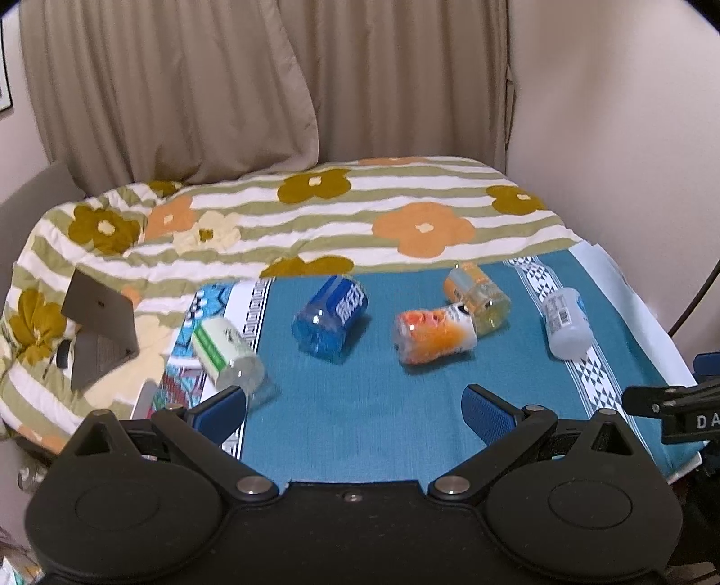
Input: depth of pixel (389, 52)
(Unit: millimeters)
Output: Maybe 1062 millimeters.
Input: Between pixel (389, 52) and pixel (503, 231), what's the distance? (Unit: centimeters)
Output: Roughly 89.9 centimeters in a straight line.
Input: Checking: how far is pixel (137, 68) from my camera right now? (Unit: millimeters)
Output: Somewhere near 910 millimeters.
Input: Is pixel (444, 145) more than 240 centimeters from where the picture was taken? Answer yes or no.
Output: No
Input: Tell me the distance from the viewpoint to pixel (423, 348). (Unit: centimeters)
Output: Around 34.7 centimeters.
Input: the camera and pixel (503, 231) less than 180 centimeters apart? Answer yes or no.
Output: Yes
